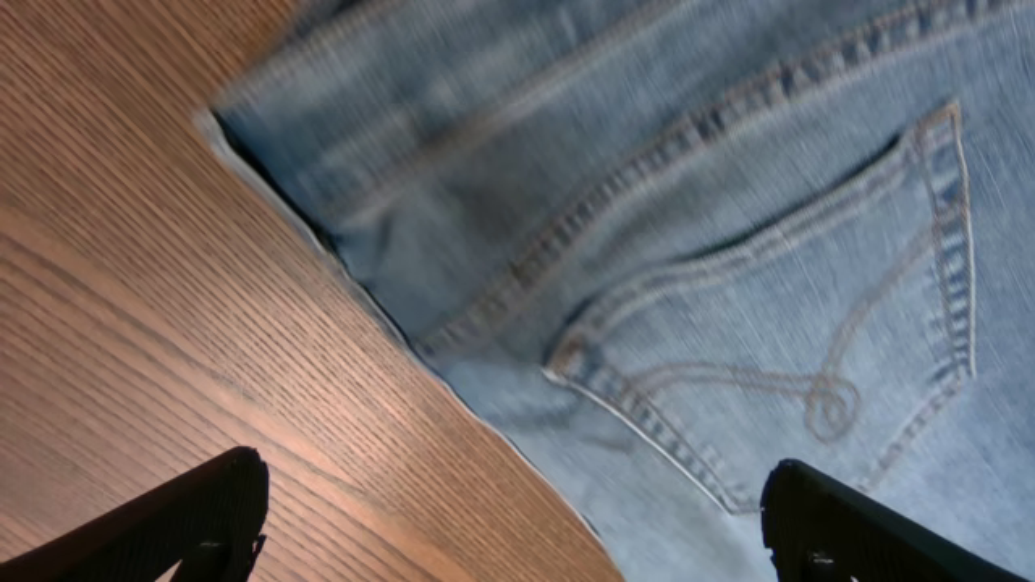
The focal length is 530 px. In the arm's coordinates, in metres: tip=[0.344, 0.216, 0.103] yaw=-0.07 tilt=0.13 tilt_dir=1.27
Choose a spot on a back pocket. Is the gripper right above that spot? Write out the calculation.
Back pocket: pixel (778, 350)
Where the gripper would land: (507, 287)
Gap right in the image ≈ 0.111 m
Gap up in the image ≈ -0.026 m
Image right, in the arm's axes = (cos(yaw), sin(yaw)) = (cos(-0.07), sin(-0.07)) = (0.998, -0.070)
Image up, in the arm's axes = (-sin(yaw), cos(yaw)) = (0.070, 0.998)
Move = gap right × image right + gap up × image up = 0.111 × (0.998, -0.070) + (-0.026) × (0.070, 0.998) = (0.109, -0.034) m
Goal = tip + move = (0.344, 0.216) + (0.109, -0.034) = (0.453, 0.182) m
Distance to move = √(0.109² + (-0.034)²) = 0.114 m
Lined up (within 0.02 m)? 0.114 ≥ 0.02, so no
